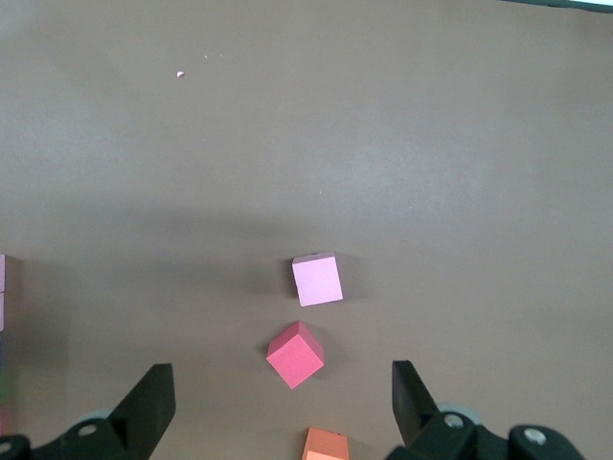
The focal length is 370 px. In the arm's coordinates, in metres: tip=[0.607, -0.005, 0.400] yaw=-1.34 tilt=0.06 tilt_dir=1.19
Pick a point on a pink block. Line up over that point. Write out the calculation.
Pink block: pixel (316, 272)
Spot straight below the gripper: (311, 248)
Error right in the image ≈ 0.008 m
Error up in the image ≈ -0.026 m
Image right, in the arm's axes = (cos(yaw), sin(yaw)) = (cos(-1.34), sin(-1.34)) = (0.229, -0.973)
Image up, in the arm's axes = (-sin(yaw), cos(yaw)) = (0.973, 0.229)
Move = error right · image right + error up · image up = 0.008 · (0.229, -0.973) + (-0.026) · (0.973, 0.229) = (-0.023, -0.014) m
Goal = tip + move = (0.607, -0.005) + (-0.023, -0.014) = (0.584, -0.019) m
Length of the move = √((-0.023)² + (-0.014)²) = 0.027 m
Already lined up (within 0.02 m)? 0.027 ≥ 0.02, so no
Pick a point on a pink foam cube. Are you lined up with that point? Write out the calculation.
Pink foam cube: pixel (294, 355)
Spot straight below the gripper: (311, 248)
Error right in the image ≈ -0.024 m
Error up in the image ≈ -0.142 m
Image right, in the arm's axes = (cos(yaw), sin(yaw)) = (cos(-1.34), sin(-1.34)) = (0.229, -0.973)
Image up, in the arm's axes = (-sin(yaw), cos(yaw)) = (0.973, 0.229)
Move = error right · image right + error up · image up = -0.024 · (0.229, -0.973) + (-0.142) · (0.973, 0.229) = (-0.144, -0.009) m
Goal = tip + move = (0.607, -0.005) + (-0.144, -0.009) = (0.463, -0.014) m
Length of the move = √((-0.144)² + (-0.009)²) = 0.144 m
Lined up (within 0.02 m)? 0.144 ≥ 0.02, so no
